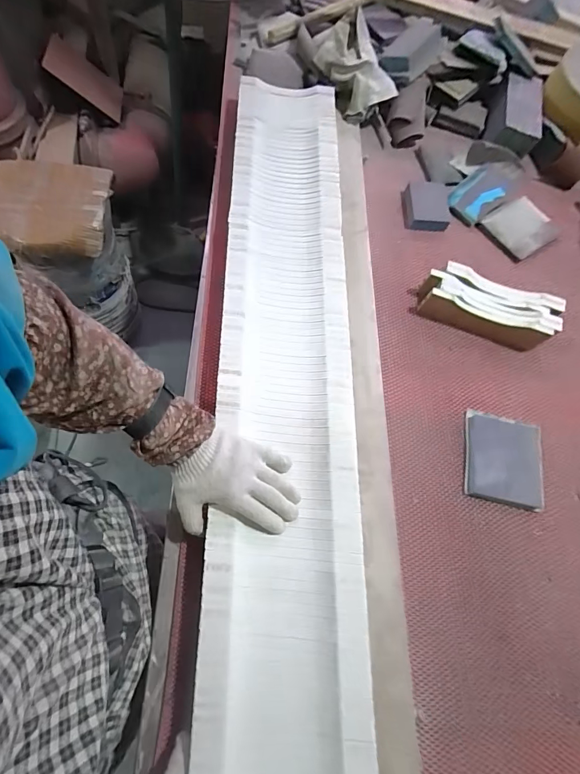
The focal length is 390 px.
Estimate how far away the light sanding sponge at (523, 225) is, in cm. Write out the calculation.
Opposite edges: (497, 207), (540, 250)
Actual size ~ 11.6 cm
Apparent size = sqrt((540 - 497)**2 + (250 - 207)**2) = 61 px
Depth = focal length * actual size / apparent size = 390 * 11.6 / 61 = 74.2 cm
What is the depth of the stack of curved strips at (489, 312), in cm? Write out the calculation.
Opposite edges: (420, 284), (561, 331)
Actual size ~ 24.7 cm
Apparent size = sqrt((561 - 420)**2 + (331 - 284)**2) = 149 px
Depth = focal length * actual size / apparent size = 390 * 24.7 / 149 = 64.7 cm
